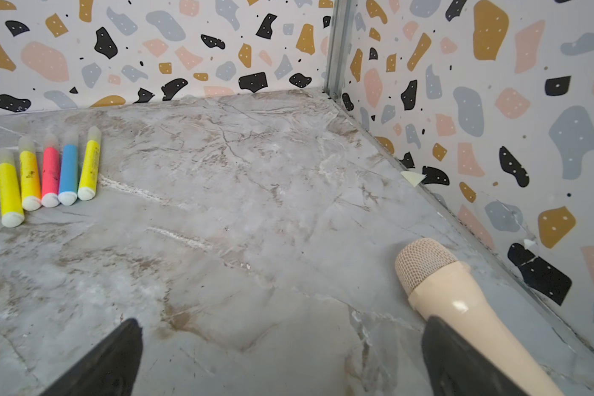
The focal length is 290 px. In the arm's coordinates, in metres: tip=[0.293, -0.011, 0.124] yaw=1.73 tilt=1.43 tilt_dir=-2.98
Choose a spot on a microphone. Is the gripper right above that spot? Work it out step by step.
Microphone: pixel (440, 287)
Spot straight below the gripper: below the picture
Error right in the picture: about 0.111 m
Error up in the picture: about 0.067 m
Picture right, in the arm's axes = (cos(yaw), sin(yaw)) = (cos(1.73), sin(1.73)) = (-0.159, 0.987)
Picture up, in the arm's axes = (-sin(yaw), cos(yaw)) = (-0.987, -0.159)
Move = error right * picture right + error up * picture up = 0.111 * (-0.159, 0.987) + 0.067 * (-0.987, -0.159) = (-0.084, 0.099) m
Goal = tip + move = (0.293, -0.011) + (-0.084, 0.099) = (0.209, 0.088) m
Length of the move = sqrt((-0.084)^2 + 0.099^2) = 0.130 m
Lined up (within 0.02 m)? 0.130 >= 0.02, so no
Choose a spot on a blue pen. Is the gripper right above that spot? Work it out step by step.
Blue pen: pixel (67, 195)
Spot straight below the gripper: below the picture
Error right in the picture: about -0.212 m
Error up in the picture: about 0.174 m
Picture right, in the arm's axes = (cos(yaw), sin(yaw)) = (cos(1.73), sin(1.73)) = (-0.159, 0.987)
Picture up, in the arm's axes = (-sin(yaw), cos(yaw)) = (-0.987, -0.159)
Move = error right * picture right + error up * picture up = -0.212 * (-0.159, 0.987) + 0.174 * (-0.987, -0.159) = (-0.138, -0.237) m
Goal = tip + move = (0.293, -0.011) + (-0.138, -0.237) = (0.155, -0.248) m
Length of the move = sqrt((-0.138)^2 + (-0.237)^2) = 0.274 m
Lined up (within 0.02 m)? 0.274 >= 0.02, so no
